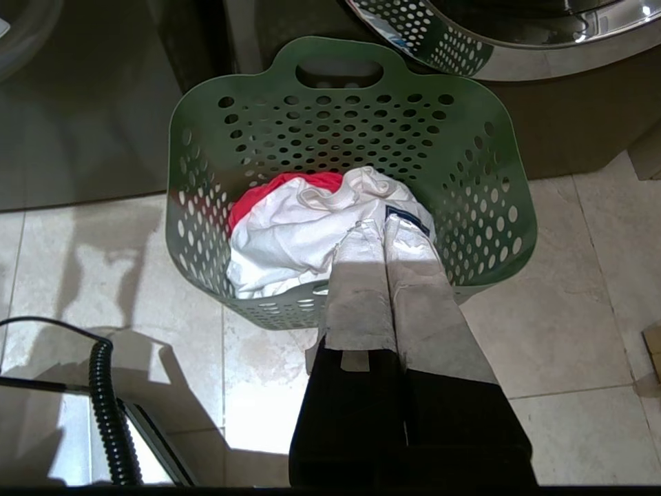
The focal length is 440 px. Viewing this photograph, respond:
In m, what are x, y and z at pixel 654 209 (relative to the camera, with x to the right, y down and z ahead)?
(0.622, -0.073, 0.835)

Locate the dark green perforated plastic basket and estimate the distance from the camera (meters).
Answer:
[489, 159], 0.569 meters

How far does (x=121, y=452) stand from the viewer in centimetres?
40.2

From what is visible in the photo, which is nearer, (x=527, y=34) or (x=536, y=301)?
(x=527, y=34)

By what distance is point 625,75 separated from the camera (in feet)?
1.914

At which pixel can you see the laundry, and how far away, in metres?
[289,240], 0.630 metres

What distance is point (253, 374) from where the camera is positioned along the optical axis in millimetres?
707

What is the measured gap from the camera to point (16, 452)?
436mm

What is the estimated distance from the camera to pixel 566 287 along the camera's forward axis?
778 mm

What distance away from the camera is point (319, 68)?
52.5cm

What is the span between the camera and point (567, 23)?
0.493m

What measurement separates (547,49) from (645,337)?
1.779 ft

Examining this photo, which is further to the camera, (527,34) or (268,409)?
(268,409)

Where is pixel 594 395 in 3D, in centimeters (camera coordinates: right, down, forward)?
(43.4, 24.3, 71.8)

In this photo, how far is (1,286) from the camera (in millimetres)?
744

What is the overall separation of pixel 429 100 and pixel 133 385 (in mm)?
599

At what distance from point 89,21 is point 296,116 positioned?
0.824 ft

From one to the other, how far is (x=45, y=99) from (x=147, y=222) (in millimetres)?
270
